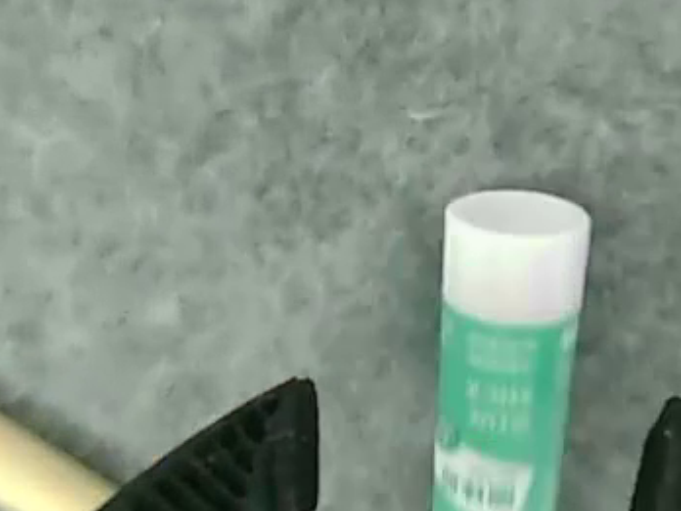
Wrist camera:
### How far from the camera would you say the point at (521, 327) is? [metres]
It's about 0.122 metres away.

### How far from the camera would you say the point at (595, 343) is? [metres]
It's about 0.142 metres away.

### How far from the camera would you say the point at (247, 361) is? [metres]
It's about 0.145 metres away.

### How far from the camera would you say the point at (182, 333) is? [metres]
It's about 0.144 metres away.

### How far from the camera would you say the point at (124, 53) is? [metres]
It's about 0.129 metres away.

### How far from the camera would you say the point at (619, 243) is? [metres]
It's about 0.136 metres away.

